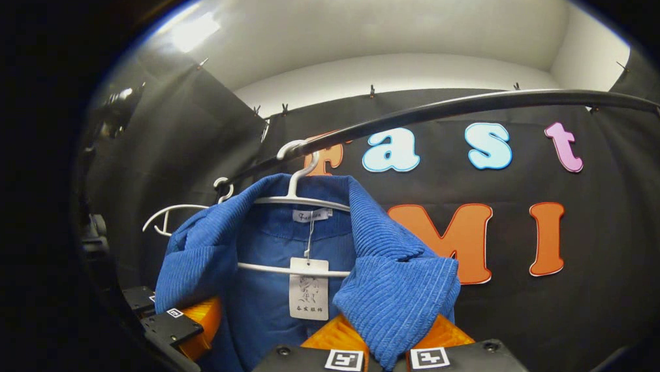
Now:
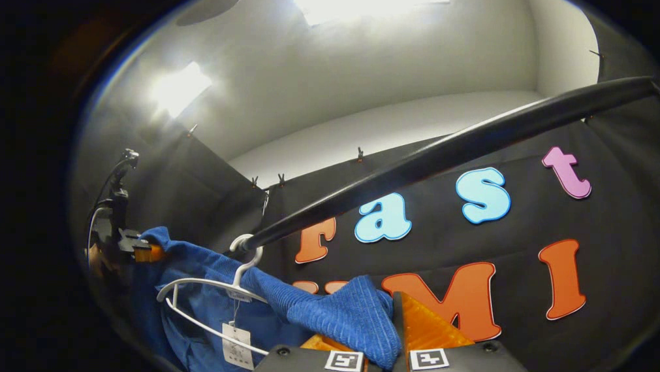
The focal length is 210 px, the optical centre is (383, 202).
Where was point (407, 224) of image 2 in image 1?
[416, 159]
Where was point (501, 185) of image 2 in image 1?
[505, 141]
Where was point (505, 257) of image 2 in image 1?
[502, 204]
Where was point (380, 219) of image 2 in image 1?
[389, 151]
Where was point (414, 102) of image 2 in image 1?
[428, 53]
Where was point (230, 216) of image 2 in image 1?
[228, 144]
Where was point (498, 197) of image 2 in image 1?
[501, 150]
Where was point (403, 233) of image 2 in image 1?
[410, 166]
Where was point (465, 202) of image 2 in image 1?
[471, 148]
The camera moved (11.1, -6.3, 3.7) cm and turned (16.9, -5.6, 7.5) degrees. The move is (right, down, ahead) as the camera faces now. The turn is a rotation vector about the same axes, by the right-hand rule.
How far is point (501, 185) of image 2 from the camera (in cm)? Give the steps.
Same point in image 1: (505, 141)
Lens distortion: too large to triangulate
Estimated depth ≈ 72.1 cm
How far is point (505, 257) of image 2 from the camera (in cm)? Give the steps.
Same point in image 1: (502, 204)
Lens distortion: too large to triangulate
Estimated depth ≈ 57.9 cm
